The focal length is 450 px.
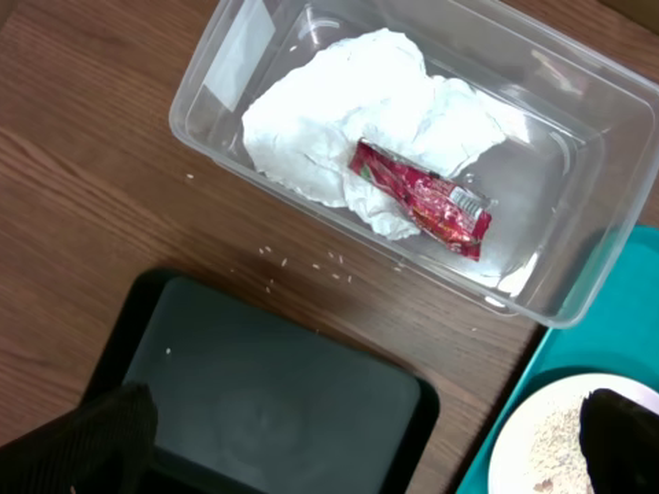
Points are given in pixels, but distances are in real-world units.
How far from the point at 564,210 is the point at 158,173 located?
0.371m

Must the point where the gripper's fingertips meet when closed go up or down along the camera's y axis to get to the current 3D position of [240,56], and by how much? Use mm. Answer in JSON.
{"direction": "up", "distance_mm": 182}

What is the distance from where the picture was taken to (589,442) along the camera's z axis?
0.287 feet

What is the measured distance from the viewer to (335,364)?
1.312 feet

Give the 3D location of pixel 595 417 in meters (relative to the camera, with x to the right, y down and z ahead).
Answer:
(0.055, 0.035, 0.086)

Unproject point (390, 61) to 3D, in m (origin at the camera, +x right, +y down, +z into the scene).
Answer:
(0.053, -0.160, 0.379)

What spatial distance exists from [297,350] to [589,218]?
27.8cm

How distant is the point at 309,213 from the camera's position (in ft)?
1.339

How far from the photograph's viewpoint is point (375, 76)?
15.01 inches

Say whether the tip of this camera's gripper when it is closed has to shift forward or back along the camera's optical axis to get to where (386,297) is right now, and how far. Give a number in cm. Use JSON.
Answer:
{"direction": "forward", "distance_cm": 30.7}

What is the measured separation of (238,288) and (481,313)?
0.221 meters

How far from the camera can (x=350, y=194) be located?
1.269ft

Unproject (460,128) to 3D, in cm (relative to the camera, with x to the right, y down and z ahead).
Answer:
(11.4, -10.2, 37.6)

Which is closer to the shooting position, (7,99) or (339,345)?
(339,345)

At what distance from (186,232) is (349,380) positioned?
199 mm

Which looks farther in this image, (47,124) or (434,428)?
(47,124)

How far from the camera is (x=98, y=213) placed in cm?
42.3

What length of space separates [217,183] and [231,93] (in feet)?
0.274

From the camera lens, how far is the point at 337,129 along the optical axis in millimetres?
383

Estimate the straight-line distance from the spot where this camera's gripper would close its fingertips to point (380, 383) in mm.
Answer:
317

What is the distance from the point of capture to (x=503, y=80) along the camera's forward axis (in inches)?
15.00

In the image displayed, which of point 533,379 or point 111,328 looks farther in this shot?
point 111,328

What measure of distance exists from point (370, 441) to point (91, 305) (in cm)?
27.8

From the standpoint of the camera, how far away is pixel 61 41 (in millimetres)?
432

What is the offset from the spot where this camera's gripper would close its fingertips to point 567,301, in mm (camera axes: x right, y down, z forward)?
(164, 5, 211)
